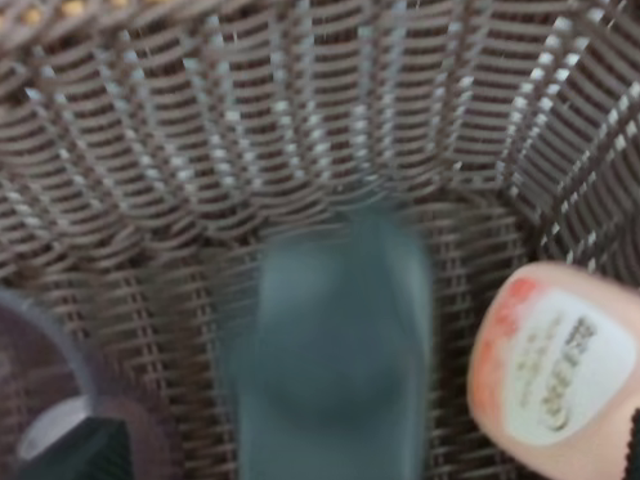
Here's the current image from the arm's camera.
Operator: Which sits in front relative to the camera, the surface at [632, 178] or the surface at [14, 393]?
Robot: the surface at [632, 178]
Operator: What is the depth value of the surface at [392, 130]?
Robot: about 240mm
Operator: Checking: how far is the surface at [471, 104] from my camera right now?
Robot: about 234mm
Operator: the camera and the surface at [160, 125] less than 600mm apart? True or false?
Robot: true
